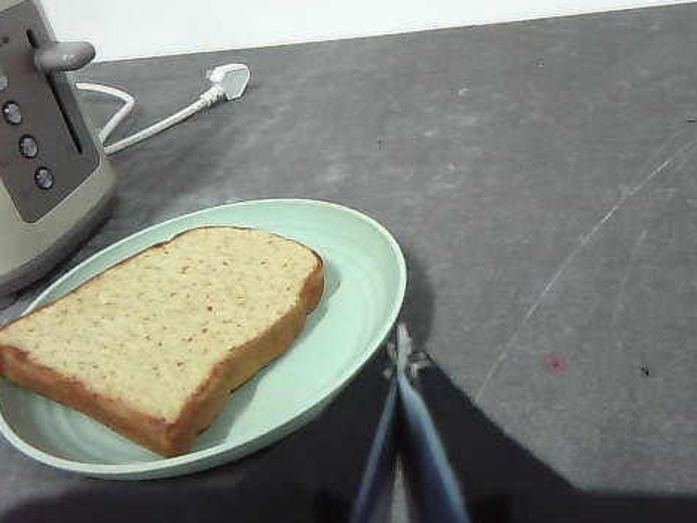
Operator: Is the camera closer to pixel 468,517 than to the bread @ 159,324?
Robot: Yes.
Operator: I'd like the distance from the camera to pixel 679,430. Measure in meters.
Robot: Roughly 0.248 m.
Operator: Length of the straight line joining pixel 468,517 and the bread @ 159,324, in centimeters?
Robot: Roughly 26.8 cm.
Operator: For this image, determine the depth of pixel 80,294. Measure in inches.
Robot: Roughly 13.6 in.
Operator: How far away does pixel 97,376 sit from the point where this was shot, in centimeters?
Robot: Roughly 29.6 cm.
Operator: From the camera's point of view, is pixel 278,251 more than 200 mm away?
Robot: Yes.
